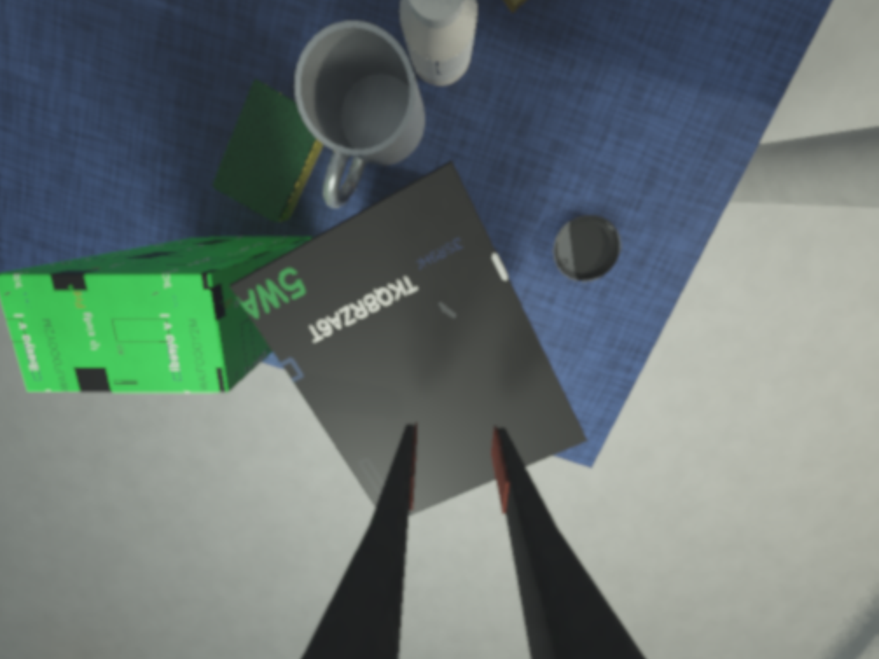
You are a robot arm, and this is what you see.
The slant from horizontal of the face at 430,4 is 0°.
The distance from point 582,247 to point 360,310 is 0.274m.
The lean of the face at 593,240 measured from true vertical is 90°.
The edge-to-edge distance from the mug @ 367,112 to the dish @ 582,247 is 0.132m.
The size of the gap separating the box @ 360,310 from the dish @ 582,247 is 0.047m.
